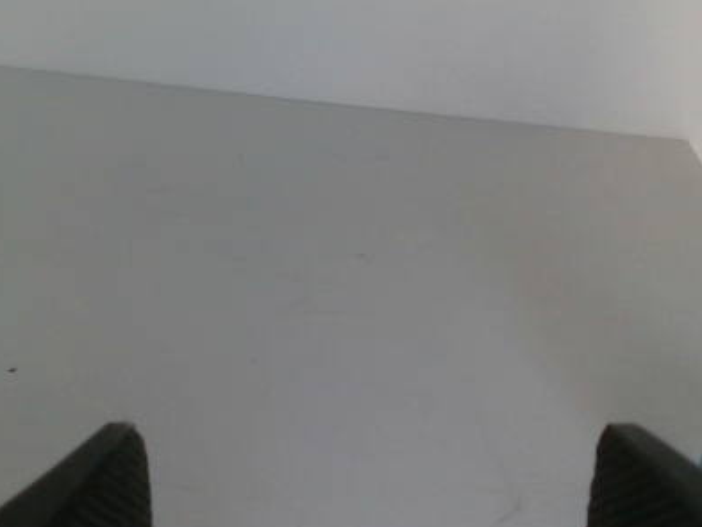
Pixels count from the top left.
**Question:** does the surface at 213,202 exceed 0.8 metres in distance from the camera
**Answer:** no

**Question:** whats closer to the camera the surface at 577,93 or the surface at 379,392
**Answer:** The surface at 379,392.

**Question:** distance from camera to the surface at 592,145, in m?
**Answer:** The depth is 0.612 metres.

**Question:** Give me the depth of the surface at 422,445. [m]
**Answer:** 0.332 metres.

